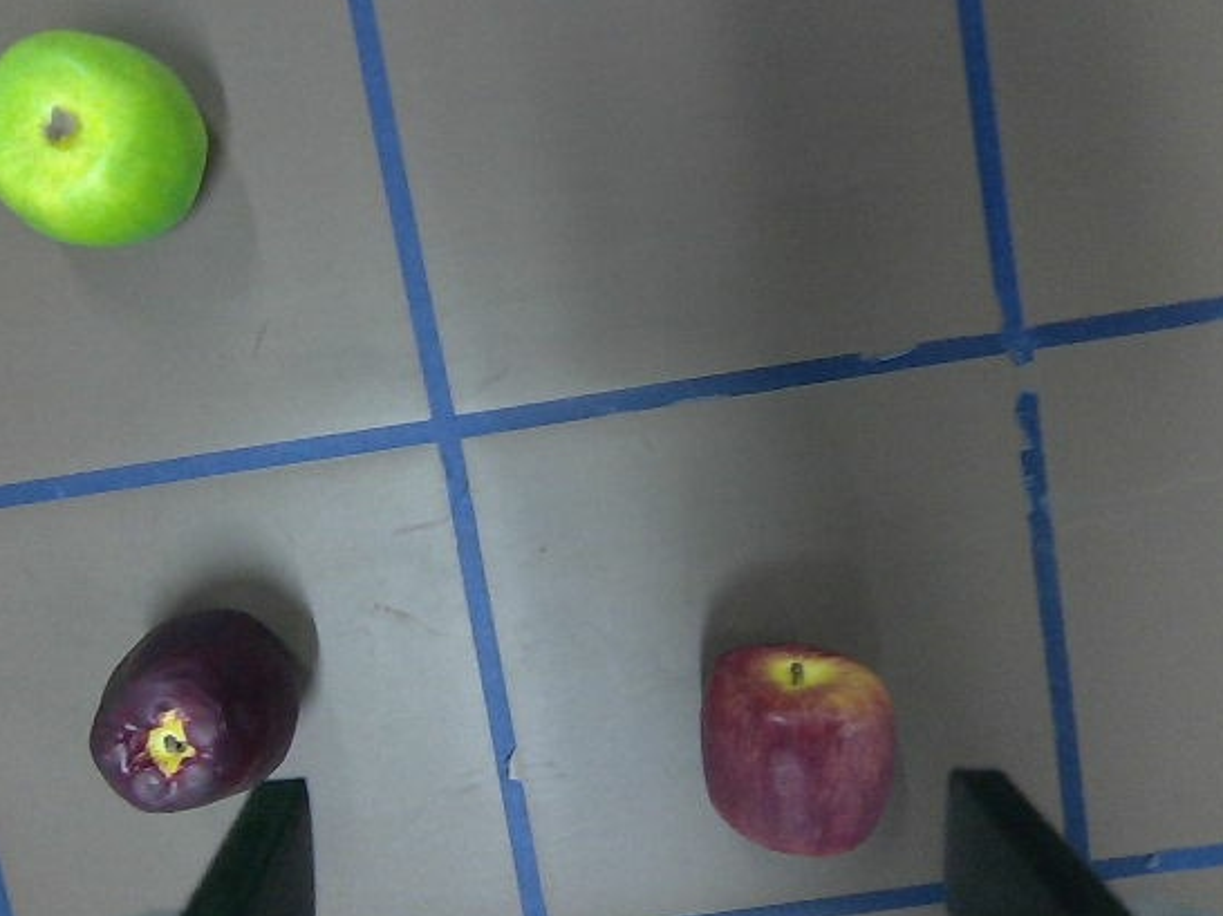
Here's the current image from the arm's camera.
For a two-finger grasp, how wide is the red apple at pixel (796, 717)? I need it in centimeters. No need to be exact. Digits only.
7
